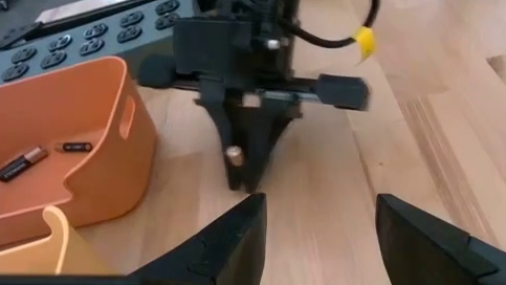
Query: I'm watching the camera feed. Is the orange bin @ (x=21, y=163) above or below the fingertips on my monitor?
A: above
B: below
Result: A
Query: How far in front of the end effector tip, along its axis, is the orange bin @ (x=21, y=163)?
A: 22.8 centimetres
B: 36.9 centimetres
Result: A
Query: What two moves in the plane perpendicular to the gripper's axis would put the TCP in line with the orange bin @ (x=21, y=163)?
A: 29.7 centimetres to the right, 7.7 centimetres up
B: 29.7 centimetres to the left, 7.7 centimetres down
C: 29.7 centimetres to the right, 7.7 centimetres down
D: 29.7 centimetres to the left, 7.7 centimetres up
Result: B
